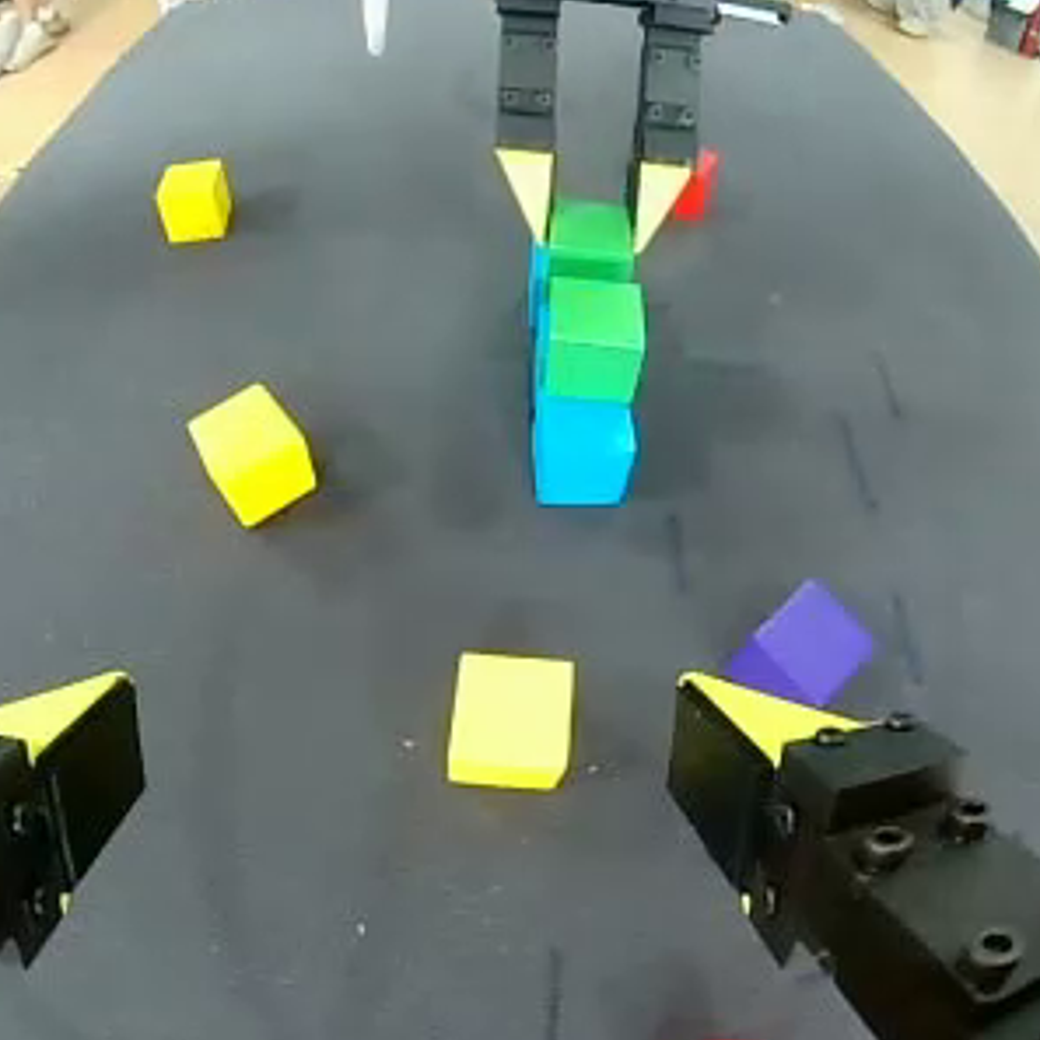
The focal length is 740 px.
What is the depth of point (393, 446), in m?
0.274
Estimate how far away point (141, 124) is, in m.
0.460
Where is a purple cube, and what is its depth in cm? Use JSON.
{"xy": [810, 646], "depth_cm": 18.4}
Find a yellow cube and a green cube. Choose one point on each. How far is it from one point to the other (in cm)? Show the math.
Yellow cube: pixel (250, 442), depth ≈ 23.7 cm
Green cube: pixel (593, 337), depth ≈ 22.3 cm
Offset across the image ≈ 11.4 cm
Depth offset = 23.7 − 22.3 = 1.4 cm
Distance = √(offset across the image² + depth offset²) = √(11.4² + 1.4²) = 11.5 cm
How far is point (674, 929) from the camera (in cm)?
16.2
